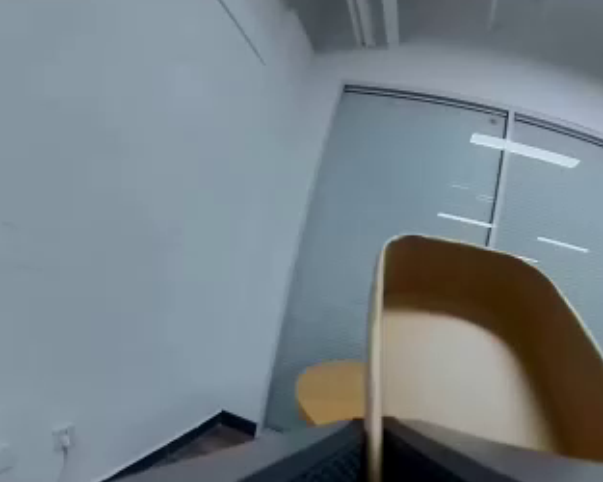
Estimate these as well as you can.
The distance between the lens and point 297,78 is 5.8 ft.
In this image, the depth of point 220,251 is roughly 4.8 ft.
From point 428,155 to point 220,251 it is 4.1 ft.
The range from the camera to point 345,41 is 6.0 ft.
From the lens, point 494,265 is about 0.5 ft away.
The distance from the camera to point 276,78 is 5.2 ft.
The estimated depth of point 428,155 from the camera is 5.2 ft.
